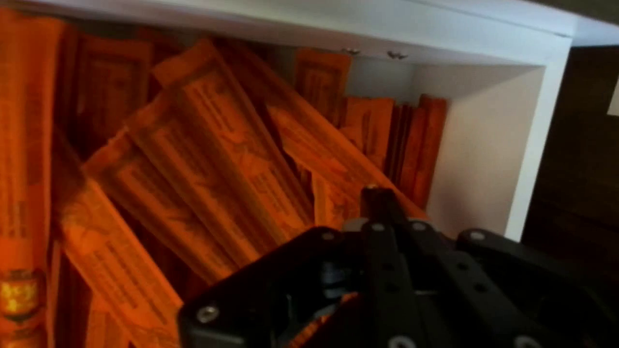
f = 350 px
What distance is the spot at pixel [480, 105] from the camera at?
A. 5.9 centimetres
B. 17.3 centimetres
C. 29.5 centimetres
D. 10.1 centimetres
B
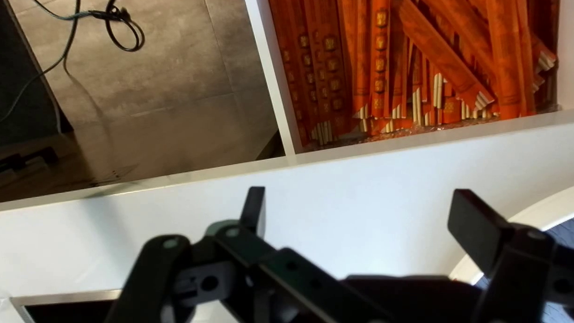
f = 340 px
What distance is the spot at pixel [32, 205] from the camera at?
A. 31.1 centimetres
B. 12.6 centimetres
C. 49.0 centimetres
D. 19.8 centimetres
C
